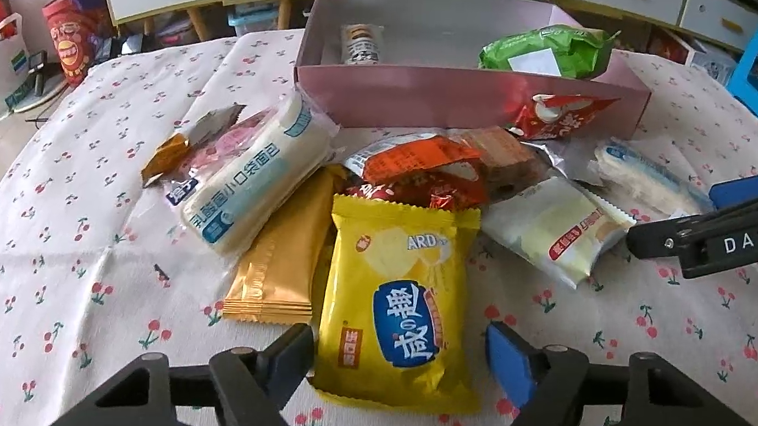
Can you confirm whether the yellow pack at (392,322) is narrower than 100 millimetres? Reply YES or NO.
YES
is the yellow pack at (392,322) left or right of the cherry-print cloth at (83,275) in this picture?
right
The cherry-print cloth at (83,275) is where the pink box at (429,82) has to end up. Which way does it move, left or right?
left
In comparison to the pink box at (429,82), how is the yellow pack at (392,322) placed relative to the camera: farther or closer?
closer
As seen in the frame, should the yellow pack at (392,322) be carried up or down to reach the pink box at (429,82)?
up
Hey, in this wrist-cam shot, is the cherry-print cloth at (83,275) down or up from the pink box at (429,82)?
down
